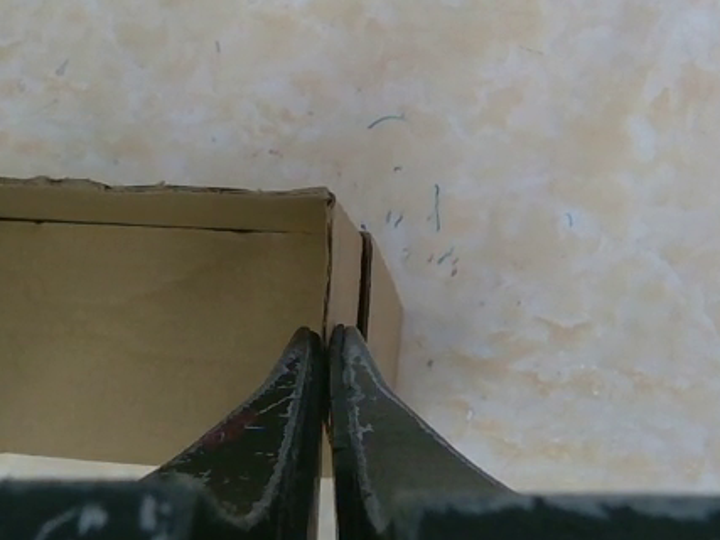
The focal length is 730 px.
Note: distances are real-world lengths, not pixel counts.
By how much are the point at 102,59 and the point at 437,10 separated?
0.626 ft

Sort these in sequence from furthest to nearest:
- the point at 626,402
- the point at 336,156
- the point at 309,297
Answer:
the point at 336,156
the point at 626,402
the point at 309,297

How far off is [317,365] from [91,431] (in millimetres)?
87

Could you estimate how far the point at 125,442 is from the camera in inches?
7.19

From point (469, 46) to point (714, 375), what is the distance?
0.206 meters

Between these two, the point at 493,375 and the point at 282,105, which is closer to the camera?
the point at 493,375

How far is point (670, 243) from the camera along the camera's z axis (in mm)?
361

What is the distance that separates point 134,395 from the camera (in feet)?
0.604

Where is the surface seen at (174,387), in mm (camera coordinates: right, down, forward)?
(-46, 29, 183)

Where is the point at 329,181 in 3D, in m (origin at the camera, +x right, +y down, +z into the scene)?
(-0.016, -0.047, 0.382)

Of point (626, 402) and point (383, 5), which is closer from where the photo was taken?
point (626, 402)

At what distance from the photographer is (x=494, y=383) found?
1.166ft

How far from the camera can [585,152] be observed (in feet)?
1.225

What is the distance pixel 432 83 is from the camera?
387 mm

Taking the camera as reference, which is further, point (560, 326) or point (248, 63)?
point (248, 63)

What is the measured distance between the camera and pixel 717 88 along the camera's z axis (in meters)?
0.374

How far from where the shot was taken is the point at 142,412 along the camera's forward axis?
18.3 cm

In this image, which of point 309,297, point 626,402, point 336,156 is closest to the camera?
point 309,297

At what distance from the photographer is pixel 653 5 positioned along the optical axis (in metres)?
0.386

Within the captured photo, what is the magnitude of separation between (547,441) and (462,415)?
4.1 centimetres

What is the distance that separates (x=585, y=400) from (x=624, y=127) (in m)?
0.140

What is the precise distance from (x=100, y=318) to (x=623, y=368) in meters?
0.255

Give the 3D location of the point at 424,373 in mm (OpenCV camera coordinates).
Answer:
(31, 50, 359)
